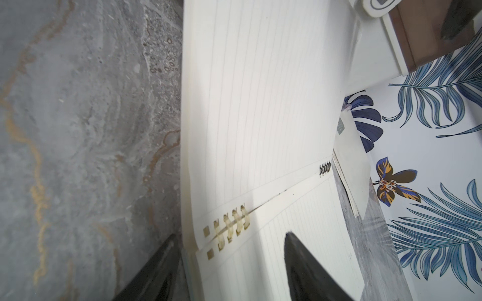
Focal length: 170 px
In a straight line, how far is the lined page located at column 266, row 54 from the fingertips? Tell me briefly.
The gap is 112 mm.
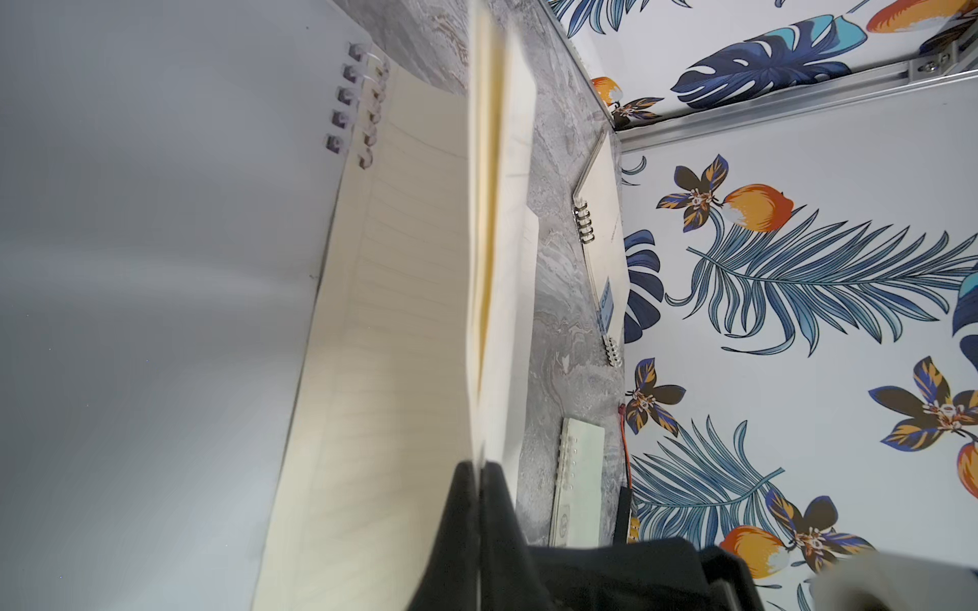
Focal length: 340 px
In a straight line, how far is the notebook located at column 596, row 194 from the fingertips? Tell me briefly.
The gap is 396 mm.
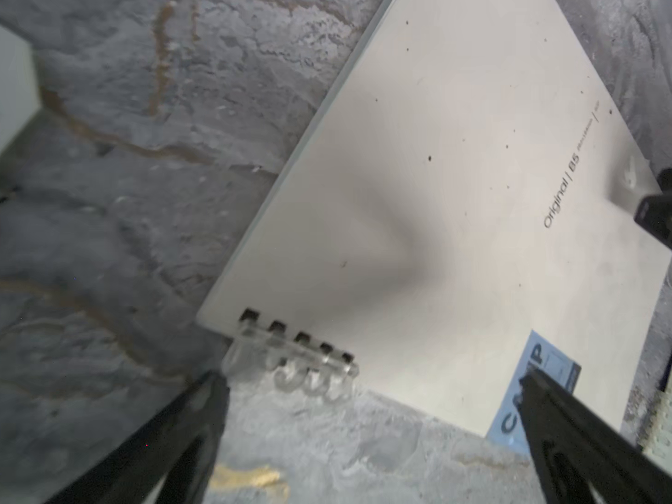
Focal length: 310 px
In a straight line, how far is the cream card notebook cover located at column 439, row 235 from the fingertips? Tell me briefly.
The gap is 64 mm.
